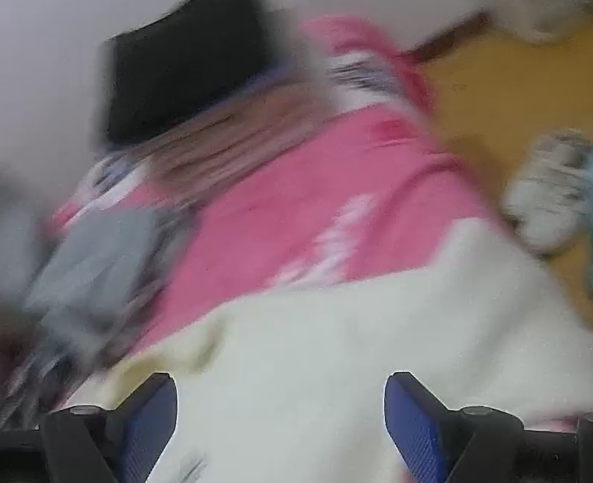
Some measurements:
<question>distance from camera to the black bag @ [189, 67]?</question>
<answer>Around 0.607 metres.</answer>
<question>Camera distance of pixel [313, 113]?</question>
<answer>Around 0.641 metres.</answer>
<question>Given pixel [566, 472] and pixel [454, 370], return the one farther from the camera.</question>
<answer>Pixel [454, 370].</answer>
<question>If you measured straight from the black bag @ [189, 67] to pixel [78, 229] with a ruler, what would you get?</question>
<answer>Around 0.275 metres.</answer>
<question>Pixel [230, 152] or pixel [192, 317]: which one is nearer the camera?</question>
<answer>Pixel [192, 317].</answer>
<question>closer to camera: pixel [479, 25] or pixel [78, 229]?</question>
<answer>Pixel [78, 229].</answer>
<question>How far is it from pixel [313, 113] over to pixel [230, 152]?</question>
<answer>Around 0.108 metres.</answer>
